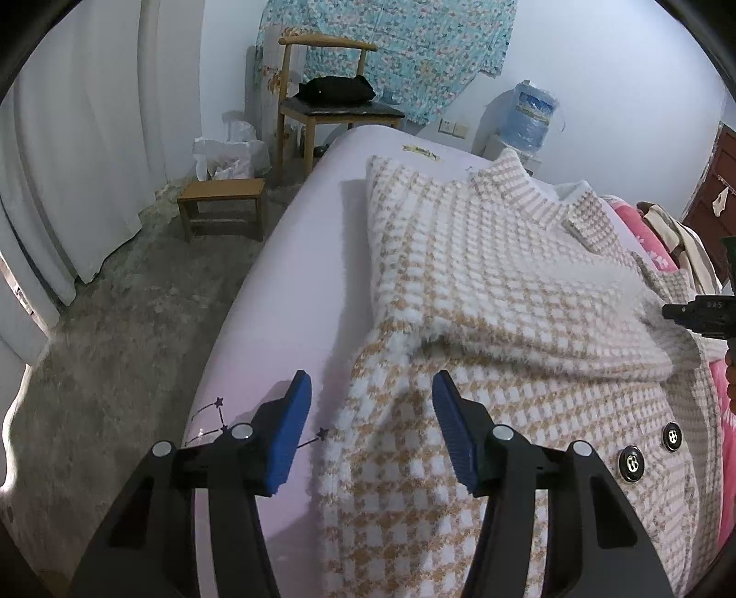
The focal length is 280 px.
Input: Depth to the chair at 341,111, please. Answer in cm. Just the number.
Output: 76.3
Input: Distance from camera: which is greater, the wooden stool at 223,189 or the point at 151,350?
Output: wooden stool at 223,189
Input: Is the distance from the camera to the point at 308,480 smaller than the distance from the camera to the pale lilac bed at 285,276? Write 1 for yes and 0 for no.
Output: 1
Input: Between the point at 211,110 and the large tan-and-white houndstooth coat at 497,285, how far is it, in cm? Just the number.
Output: 143.0
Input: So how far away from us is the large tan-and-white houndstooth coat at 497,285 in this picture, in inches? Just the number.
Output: 6.2
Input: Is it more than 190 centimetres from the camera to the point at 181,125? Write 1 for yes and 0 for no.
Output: 0
